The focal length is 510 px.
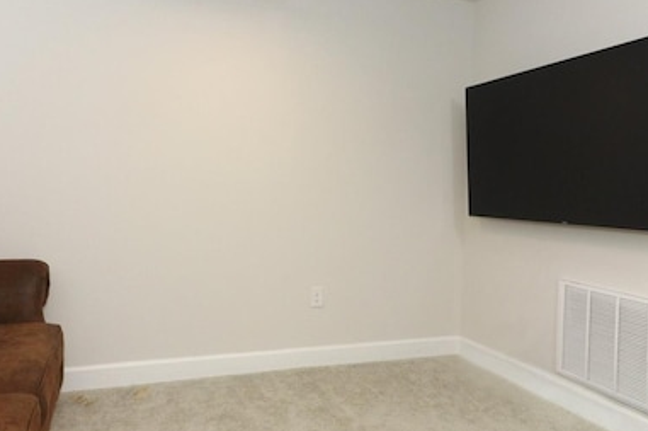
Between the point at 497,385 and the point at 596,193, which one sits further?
the point at 497,385

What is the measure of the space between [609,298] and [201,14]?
2.67 metres

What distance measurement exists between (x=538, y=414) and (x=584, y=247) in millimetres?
905

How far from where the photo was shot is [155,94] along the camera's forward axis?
283 cm

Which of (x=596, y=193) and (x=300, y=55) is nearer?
(x=596, y=193)

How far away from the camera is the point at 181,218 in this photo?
9.61ft

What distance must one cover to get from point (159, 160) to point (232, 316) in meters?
1.03

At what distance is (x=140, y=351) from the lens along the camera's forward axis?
290 cm

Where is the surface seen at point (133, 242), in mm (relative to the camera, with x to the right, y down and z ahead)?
(-1085, 151, 2836)

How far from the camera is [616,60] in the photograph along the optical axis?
8.00ft

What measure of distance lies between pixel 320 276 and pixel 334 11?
5.62 feet

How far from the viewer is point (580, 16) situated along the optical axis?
2840mm

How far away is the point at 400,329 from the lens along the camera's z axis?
3.55 metres

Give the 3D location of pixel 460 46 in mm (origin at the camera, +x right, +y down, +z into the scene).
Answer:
(950, -1194, 3623)

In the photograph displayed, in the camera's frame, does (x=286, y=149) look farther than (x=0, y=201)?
Yes

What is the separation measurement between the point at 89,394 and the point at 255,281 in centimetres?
109

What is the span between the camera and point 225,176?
302 centimetres

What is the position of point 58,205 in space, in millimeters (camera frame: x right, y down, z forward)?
(-1438, -57, 2667)

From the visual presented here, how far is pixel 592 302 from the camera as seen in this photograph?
9.04ft

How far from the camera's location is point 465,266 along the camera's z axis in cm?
369

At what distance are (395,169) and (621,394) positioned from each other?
5.72 feet
